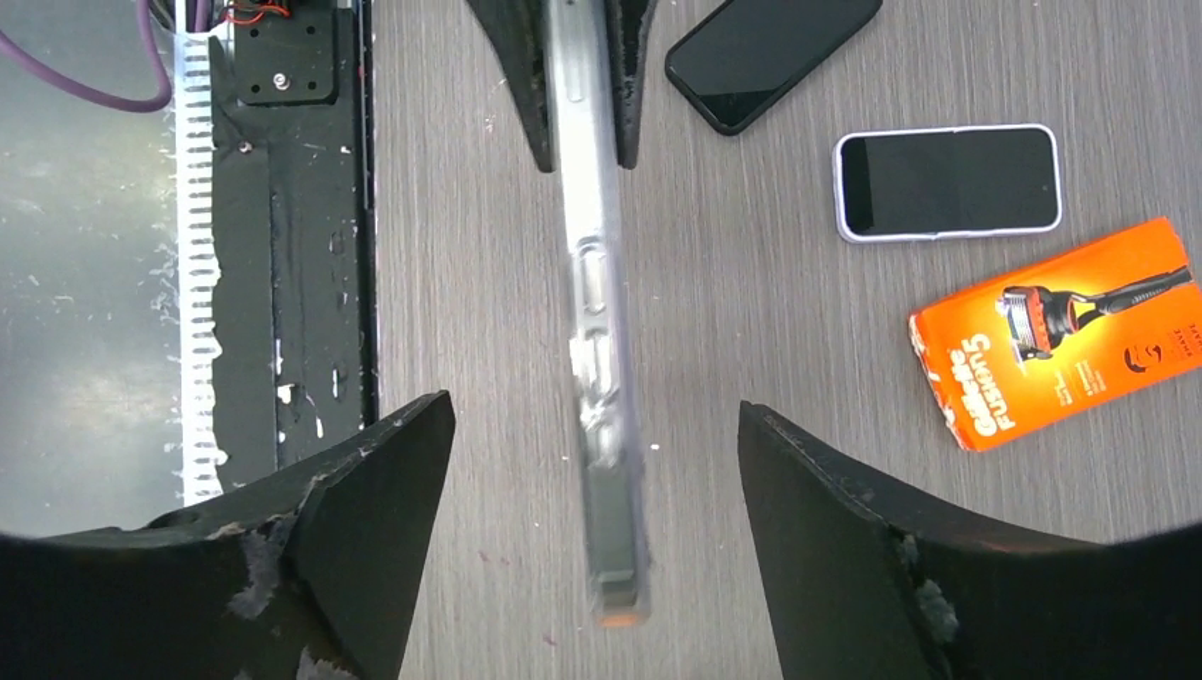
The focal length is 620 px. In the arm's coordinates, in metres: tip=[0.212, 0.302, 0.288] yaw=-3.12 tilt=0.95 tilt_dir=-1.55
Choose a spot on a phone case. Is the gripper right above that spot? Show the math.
Phone case: pixel (596, 356)
Spot straight below the gripper: (591, 411)
Error right in the image ≈ 0.001 m
Error up in the image ≈ 0.012 m
Image right, in the arm's axes = (cos(yaw), sin(yaw)) = (cos(-3.12), sin(-3.12)) = (-1.000, -0.022)
Image up, in the arm's axes = (-sin(yaw), cos(yaw)) = (0.022, -1.000)
Move = error right * image right + error up * image up = 0.001 * (-1.000, -0.022) + 0.012 * (0.022, -1.000) = (-0.001, -0.012) m
New position = tip + move = (0.212, 0.302) + (-0.001, -0.012) = (0.211, 0.290) m
Length of the move = sqrt((-0.001)^2 + (-0.012)^2) = 0.012 m
Lined up (within 0.02 m)? 0.012 < 0.02, so yes
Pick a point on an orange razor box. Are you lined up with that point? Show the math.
Orange razor box: pixel (1070, 333)
Spot straight below the gripper: (591, 411)
Error right in the image ≈ 0.312 m
Error up in the image ≈ 0.042 m
Image right, in the arm's axes = (cos(yaw), sin(yaw)) = (cos(-3.12), sin(-3.12)) = (-1.000, -0.022)
Image up, in the arm's axes = (-sin(yaw), cos(yaw)) = (0.022, -1.000)
Move = error right * image right + error up * image up = 0.312 * (-1.000, -0.022) + 0.042 * (0.022, -1.000) = (-0.311, -0.049) m
New position = tip + move = (0.212, 0.302) + (-0.311, -0.049) = (-0.099, 0.253) m
Length of the move = sqrt((-0.311)^2 + (-0.049)^2) = 0.315 m
Lined up (within 0.02 m)? 0.315 >= 0.02, so no
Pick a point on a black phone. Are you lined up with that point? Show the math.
Black phone: pixel (773, 58)
Spot straight below the gripper: (591, 411)
Error right in the image ≈ 0.121 m
Error up in the image ≈ 0.233 m
Image right, in the arm's axes = (cos(yaw), sin(yaw)) = (cos(-3.12), sin(-3.12)) = (-1.000, -0.022)
Image up, in the arm's axes = (-sin(yaw), cos(yaw)) = (0.022, -1.000)
Move = error right * image right + error up * image up = 0.121 * (-1.000, -0.022) + 0.233 * (0.022, -1.000) = (-0.116, -0.236) m
New position = tip + move = (0.212, 0.302) + (-0.116, -0.236) = (0.096, 0.066) m
Length of the move = sqrt((-0.116)^2 + (-0.236)^2) = 0.263 m
Lined up (within 0.02 m)? 0.263 >= 0.02, so no
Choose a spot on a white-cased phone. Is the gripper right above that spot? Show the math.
White-cased phone: pixel (948, 179)
Spot straight below the gripper: (591, 411)
Error right in the image ≈ 0.241 m
Error up in the image ≈ 0.149 m
Image right, in the arm's axes = (cos(yaw), sin(yaw)) = (cos(-3.12), sin(-3.12)) = (-1.000, -0.022)
Image up, in the arm's axes = (-sin(yaw), cos(yaw)) = (0.022, -1.000)
Move = error right * image right + error up * image up = 0.241 * (-1.000, -0.022) + 0.149 * (0.022, -1.000) = (-0.238, -0.154) m
New position = tip + move = (0.212, 0.302) + (-0.238, -0.154) = (-0.026, 0.148) m
Length of the move = sqrt((-0.238)^2 + (-0.154)^2) = 0.283 m
Lined up (within 0.02 m)? 0.283 >= 0.02, so no
